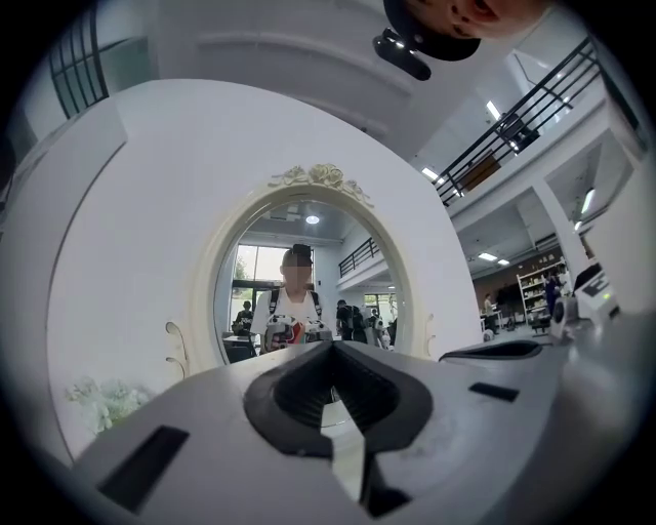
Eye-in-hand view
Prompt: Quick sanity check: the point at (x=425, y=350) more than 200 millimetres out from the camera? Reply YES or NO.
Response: YES

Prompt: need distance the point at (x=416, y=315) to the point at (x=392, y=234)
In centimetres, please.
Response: approx. 23.8 centimetres

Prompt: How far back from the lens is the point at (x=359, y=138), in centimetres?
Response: approx. 72.5 centimetres

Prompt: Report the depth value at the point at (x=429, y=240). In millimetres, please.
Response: approx. 581 millimetres

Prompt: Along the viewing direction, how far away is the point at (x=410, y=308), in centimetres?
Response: approx. 37.9 centimetres

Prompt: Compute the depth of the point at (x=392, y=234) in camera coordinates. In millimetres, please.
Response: approx. 431 millimetres

